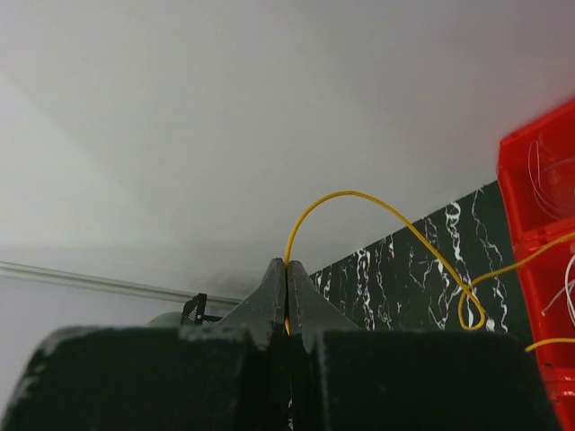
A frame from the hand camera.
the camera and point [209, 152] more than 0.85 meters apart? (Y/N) N
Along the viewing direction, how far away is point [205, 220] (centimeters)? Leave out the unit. 60.7
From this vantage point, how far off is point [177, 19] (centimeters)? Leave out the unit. 28.1
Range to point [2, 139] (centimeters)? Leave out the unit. 42.8
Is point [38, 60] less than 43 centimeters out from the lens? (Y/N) Y
